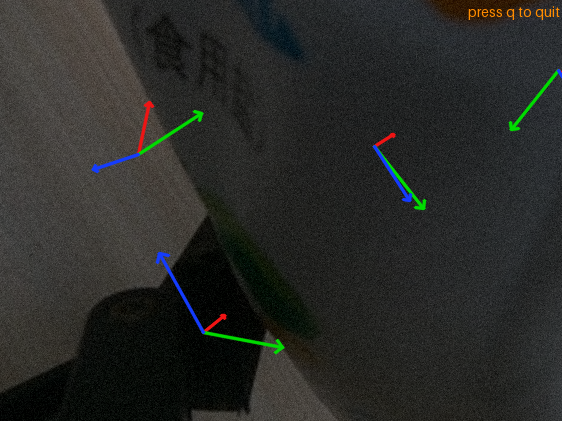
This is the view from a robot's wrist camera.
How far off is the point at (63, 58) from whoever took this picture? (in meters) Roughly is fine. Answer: 0.18 metres
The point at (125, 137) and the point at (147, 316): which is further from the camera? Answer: the point at (125, 137)
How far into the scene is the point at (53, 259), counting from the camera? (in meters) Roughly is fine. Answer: 0.16 metres
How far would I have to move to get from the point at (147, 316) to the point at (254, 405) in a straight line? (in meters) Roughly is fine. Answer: 0.12 metres
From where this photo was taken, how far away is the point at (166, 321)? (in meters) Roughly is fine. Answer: 0.07 metres
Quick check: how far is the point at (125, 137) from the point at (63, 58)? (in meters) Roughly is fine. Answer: 0.03 metres
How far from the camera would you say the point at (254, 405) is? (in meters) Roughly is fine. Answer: 0.18 metres
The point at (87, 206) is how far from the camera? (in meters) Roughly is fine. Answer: 0.17 metres
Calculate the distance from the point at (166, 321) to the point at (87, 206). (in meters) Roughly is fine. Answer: 0.11 metres
